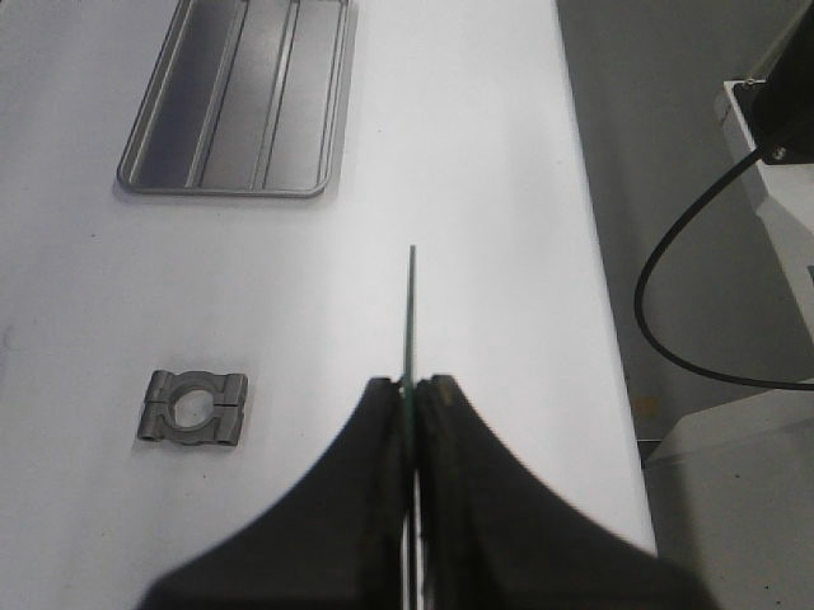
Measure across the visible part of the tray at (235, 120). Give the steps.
True size ≈ 14.5 cm
Edges: (145, 94), (338, 99)
Apparent size = √((338 − 145)² + (99 − 94)²) = 193 px
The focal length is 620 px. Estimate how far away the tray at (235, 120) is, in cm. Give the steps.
Distance from the camera = focal length × true size ÷ apparent size = 620 × 14.5 ÷ 193 = 46.6 cm
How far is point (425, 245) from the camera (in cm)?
41.3
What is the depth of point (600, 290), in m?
0.40
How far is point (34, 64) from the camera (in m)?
0.51
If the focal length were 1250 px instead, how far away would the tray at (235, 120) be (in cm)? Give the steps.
Distance from the camera = focal length × true size ÷ apparent size = 1250 × 14.5 ÷ 193 = 93.9 cm
